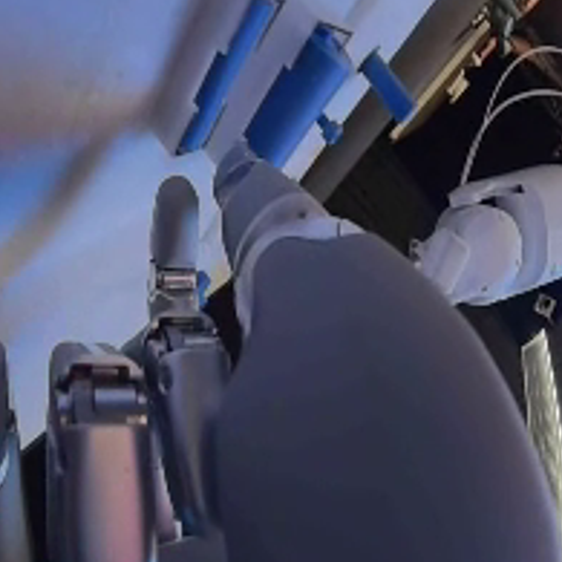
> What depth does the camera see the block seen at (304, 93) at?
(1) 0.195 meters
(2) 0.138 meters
(2)
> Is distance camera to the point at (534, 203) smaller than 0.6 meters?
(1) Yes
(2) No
(1)
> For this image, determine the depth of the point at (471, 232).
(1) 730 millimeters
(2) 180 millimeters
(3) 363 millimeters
(3)
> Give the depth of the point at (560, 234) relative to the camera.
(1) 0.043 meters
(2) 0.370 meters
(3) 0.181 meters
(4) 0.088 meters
(2)
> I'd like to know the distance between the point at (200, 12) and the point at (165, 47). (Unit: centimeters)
1.3 centimeters.
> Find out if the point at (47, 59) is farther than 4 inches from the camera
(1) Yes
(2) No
(2)
